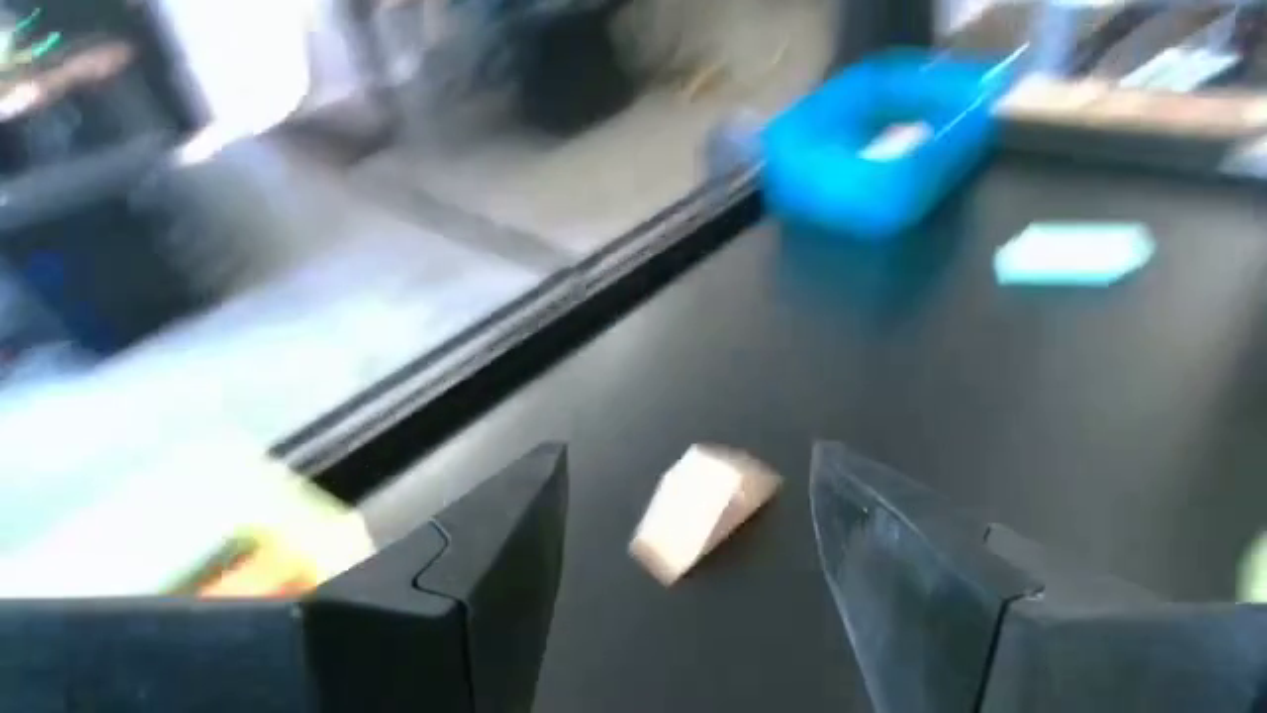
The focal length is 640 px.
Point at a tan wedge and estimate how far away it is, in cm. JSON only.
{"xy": [701, 509], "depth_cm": 27.3}
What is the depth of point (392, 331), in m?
2.13
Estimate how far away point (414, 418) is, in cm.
36.2
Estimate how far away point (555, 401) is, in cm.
37.7
